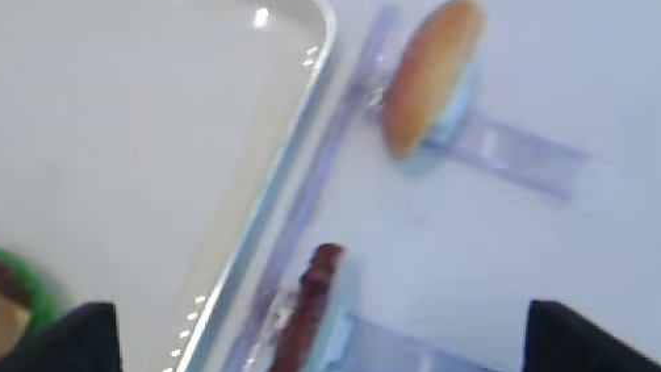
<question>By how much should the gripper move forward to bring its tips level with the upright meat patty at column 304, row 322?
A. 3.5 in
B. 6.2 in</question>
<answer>B</answer>
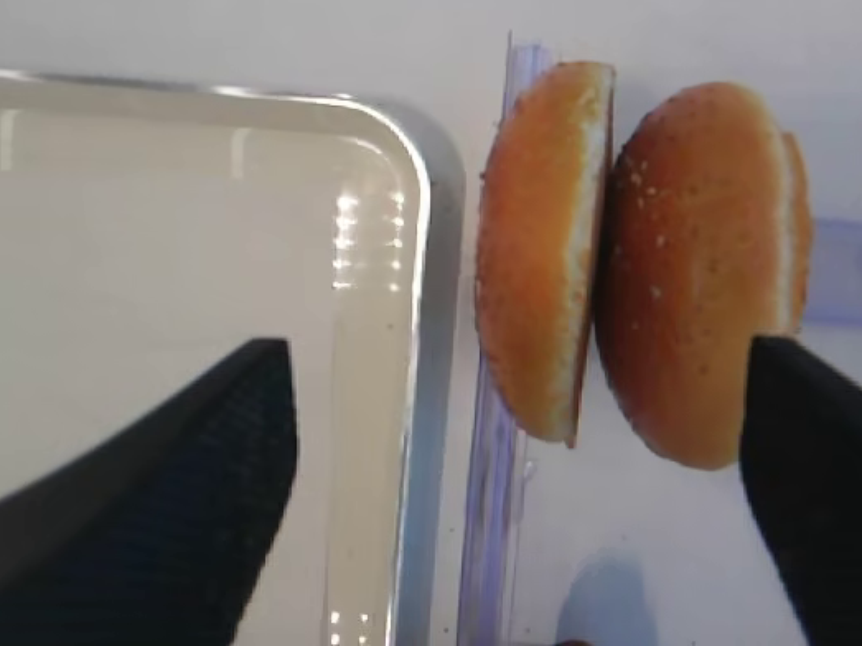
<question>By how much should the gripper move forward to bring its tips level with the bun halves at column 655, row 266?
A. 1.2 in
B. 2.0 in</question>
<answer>B</answer>
